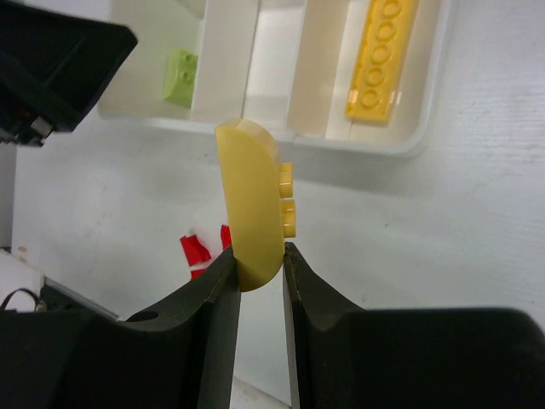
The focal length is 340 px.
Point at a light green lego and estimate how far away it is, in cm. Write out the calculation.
Location: (182, 61)
Endpoints: (176, 102), (184, 50)
Apparent size = √((184 - 176)² + (102 - 50)²) = 53 px
True size ≈ 4.8 cm
Distance = focal length · true size / apparent size = 340 · 4.8 / 53 = 30.8 cm
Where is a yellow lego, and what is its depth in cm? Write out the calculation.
Location: (388, 25)
Endpoints: (360, 53), (402, 63)
Apparent size = √((402 - 360)² + (63 - 53)²) = 43 px
True size ≈ 3.1 cm
Distance = focal length · true size / apparent size = 340 · 3.1 / 43 = 24.5 cm
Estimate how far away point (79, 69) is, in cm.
19.4
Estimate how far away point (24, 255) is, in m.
0.580
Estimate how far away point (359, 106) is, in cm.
24.7
